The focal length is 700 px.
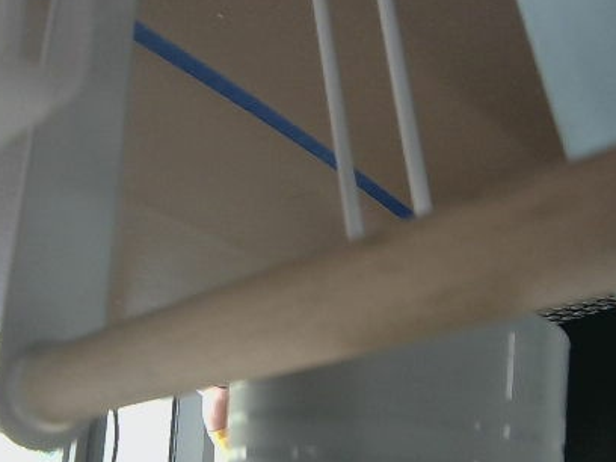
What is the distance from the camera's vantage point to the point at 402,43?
0.289 meters

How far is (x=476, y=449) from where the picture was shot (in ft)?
0.363

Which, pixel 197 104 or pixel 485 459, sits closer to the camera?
pixel 485 459

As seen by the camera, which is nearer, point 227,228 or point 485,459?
point 485,459

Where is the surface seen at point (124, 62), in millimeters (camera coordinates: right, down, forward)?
(-41, -38, 159)

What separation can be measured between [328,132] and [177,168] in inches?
3.40

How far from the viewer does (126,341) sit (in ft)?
0.327

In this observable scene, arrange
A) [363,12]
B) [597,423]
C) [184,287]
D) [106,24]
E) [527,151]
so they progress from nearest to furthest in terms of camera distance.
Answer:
[106,24] < [363,12] < [527,151] < [597,423] < [184,287]

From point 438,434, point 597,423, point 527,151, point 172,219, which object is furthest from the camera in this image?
point 597,423

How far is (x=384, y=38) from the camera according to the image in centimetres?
28.7

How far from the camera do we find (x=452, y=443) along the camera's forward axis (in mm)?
109

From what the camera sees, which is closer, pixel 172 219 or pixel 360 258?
pixel 360 258

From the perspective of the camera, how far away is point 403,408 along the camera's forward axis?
109 mm

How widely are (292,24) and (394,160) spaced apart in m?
0.114

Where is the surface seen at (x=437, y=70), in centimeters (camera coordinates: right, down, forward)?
(5.6, -7.0, 30.3)

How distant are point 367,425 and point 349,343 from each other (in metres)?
0.035

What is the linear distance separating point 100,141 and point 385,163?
0.241 m

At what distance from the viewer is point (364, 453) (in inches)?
4.28

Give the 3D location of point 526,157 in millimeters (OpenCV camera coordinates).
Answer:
(115, -39, 367)

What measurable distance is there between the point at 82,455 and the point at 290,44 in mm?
466

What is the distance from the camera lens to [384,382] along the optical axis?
0.109 m

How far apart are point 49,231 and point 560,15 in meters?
0.098

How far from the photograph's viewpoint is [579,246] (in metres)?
0.061
